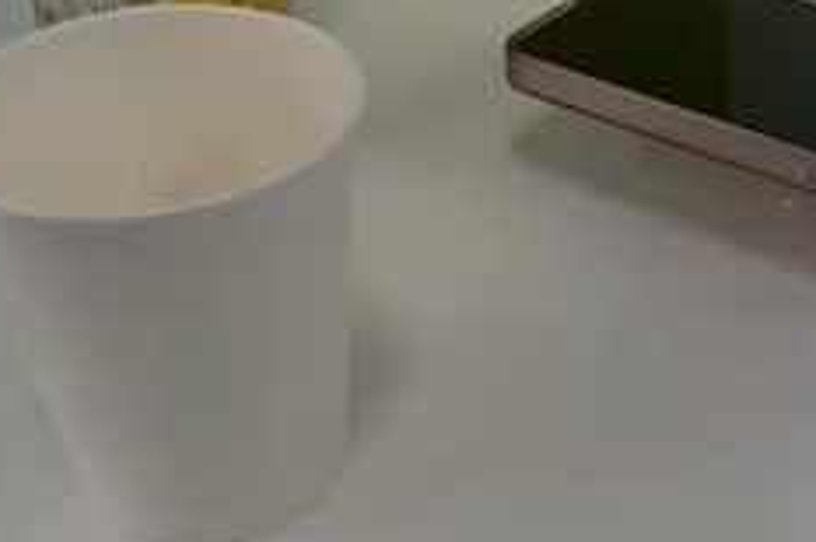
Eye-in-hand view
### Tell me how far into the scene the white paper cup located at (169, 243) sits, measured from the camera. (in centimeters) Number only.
20.5

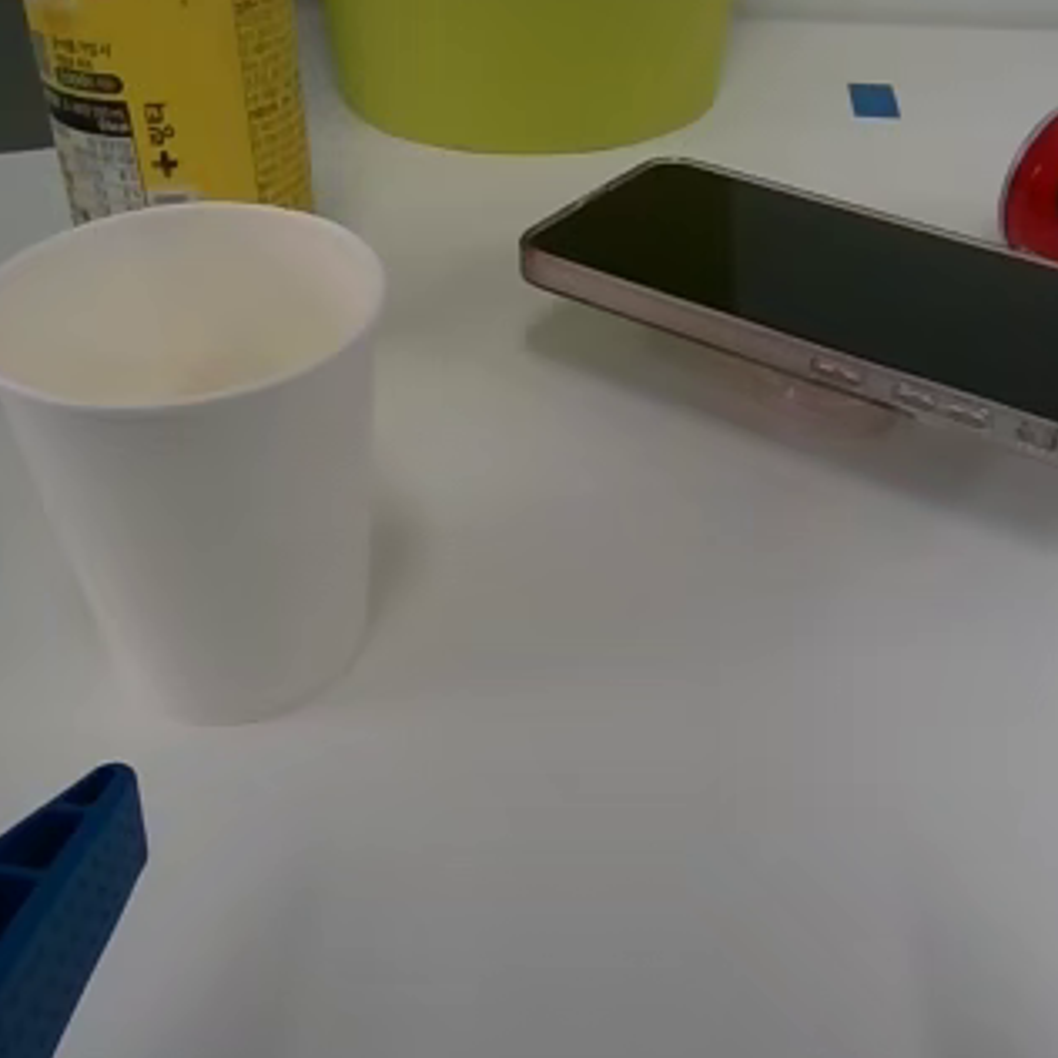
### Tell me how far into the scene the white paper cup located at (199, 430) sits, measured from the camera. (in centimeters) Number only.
20.5

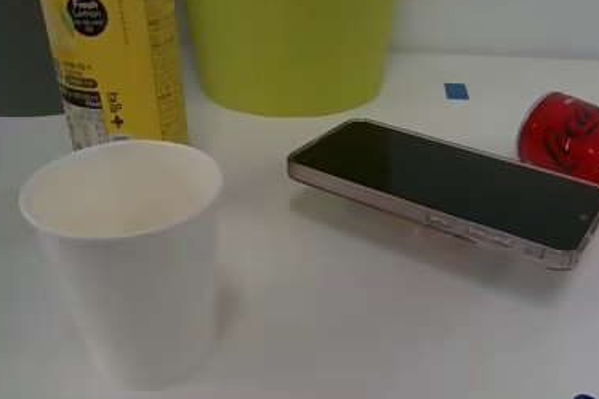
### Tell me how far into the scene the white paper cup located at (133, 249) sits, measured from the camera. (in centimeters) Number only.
20.5

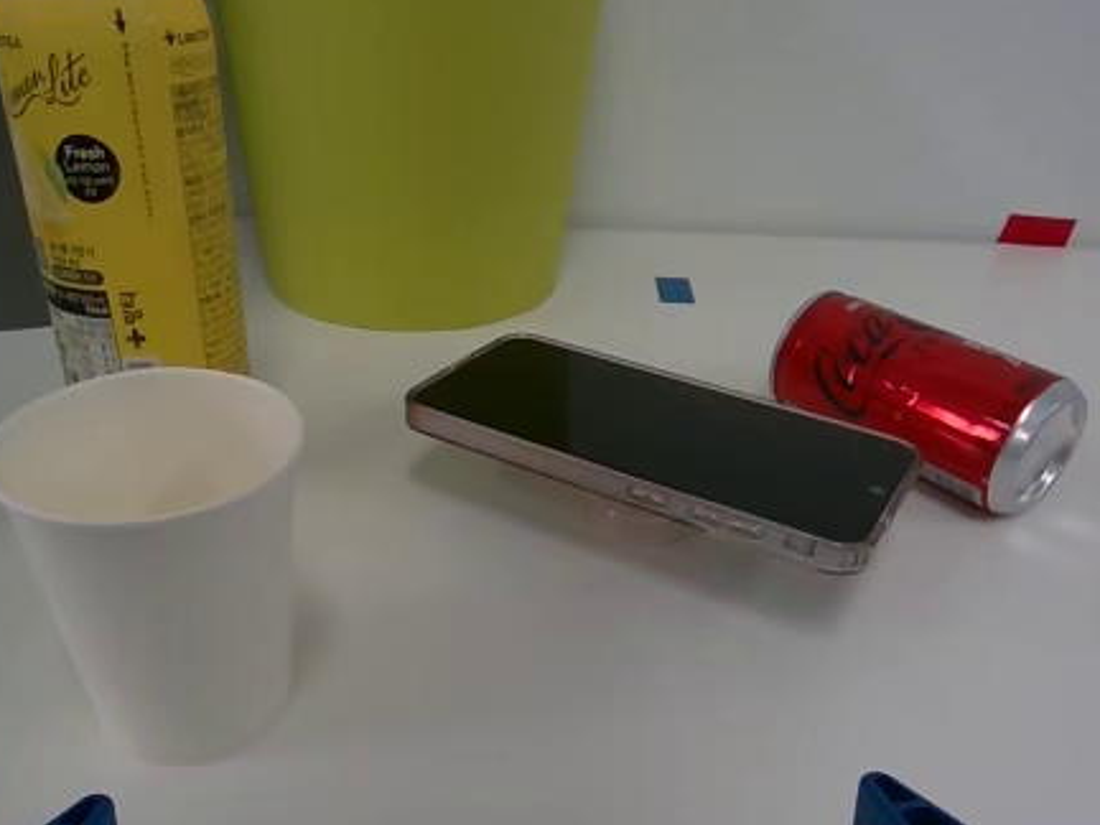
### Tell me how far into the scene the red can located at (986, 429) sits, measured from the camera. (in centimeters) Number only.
34.3

